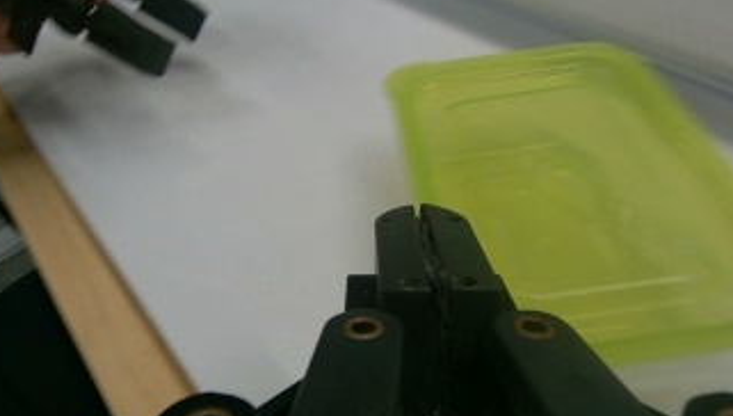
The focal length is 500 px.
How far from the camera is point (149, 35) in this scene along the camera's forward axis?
255 millimetres

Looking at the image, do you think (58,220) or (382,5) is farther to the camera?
(382,5)

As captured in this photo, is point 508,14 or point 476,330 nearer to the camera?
point 476,330

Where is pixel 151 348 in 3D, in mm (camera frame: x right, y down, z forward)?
(-91, 60, 211)

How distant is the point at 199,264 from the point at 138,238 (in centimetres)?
3.9

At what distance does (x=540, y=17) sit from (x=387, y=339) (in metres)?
0.335

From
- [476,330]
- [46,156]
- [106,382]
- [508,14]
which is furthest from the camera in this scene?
[508,14]

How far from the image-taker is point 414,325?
78 mm

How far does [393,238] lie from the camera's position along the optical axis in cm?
9.4

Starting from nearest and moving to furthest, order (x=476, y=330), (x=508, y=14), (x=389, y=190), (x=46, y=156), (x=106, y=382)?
1. (x=476, y=330)
2. (x=106, y=382)
3. (x=389, y=190)
4. (x=46, y=156)
5. (x=508, y=14)

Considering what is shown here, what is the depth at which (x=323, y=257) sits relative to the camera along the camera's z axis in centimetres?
22.8

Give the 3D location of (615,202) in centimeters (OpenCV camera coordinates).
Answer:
(11.2, -0.3, 22.0)

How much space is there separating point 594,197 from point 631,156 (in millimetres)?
35

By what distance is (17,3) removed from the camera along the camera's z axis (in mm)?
233

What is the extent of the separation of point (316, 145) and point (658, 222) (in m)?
0.174

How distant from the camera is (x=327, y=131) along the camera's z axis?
28.7 centimetres

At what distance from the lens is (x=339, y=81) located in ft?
1.046

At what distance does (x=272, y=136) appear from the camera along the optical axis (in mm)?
288

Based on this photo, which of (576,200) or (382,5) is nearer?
(576,200)

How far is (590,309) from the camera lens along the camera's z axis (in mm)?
189

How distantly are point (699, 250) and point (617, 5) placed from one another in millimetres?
195

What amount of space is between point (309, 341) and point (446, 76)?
5.71 inches

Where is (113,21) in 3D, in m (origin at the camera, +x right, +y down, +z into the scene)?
(-0.127, -0.093, 0.251)
